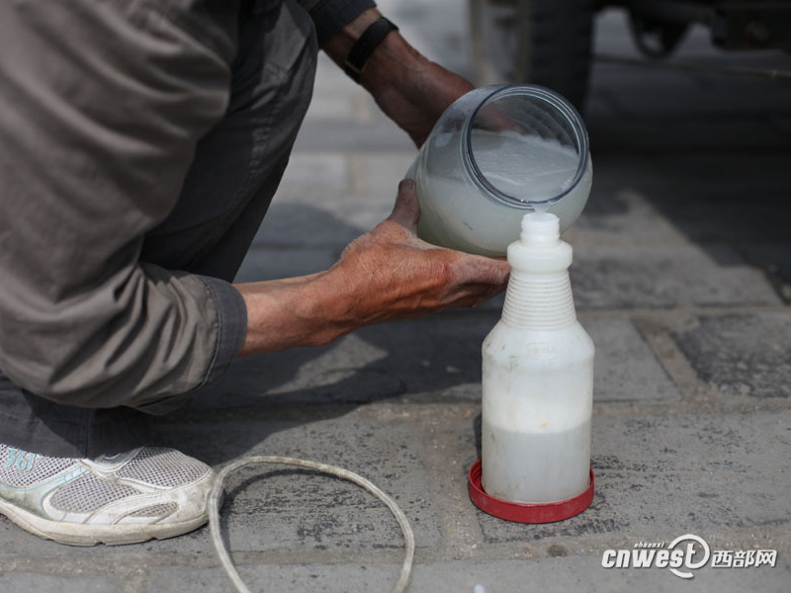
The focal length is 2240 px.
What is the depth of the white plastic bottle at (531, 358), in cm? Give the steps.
Edge pixels: (538, 212), (538, 504)
True span ≈ 23.3 cm
Span in pixels = 504 - 212 = 292 px
Depth = focal length * true span / span in pixels = 2240 * 23.3 / 292 = 178.7 cm
